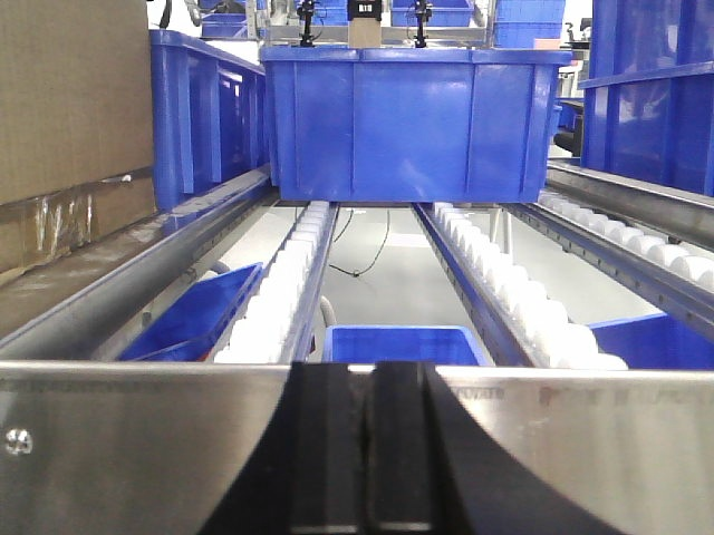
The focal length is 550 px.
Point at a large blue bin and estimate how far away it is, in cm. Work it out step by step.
Location: (413, 124)
Opposite edges: (268, 122), (555, 127)
Apparent span = sqrt((555 - 268)^2 + (127 - 122)^2) = 287 px
Actual span: about 34.8 cm
Distance = focal length * actual span / apparent span = 550 * 34.8 / 287 = 66.7 cm
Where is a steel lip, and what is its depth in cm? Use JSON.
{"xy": [135, 447], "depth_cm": 18.1}
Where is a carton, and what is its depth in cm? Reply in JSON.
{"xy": [73, 124], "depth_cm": 38.7}
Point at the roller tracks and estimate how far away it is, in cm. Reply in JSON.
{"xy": [285, 290], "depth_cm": 35.7}
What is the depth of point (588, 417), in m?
0.182
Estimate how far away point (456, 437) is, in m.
0.084
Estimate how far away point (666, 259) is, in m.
0.417
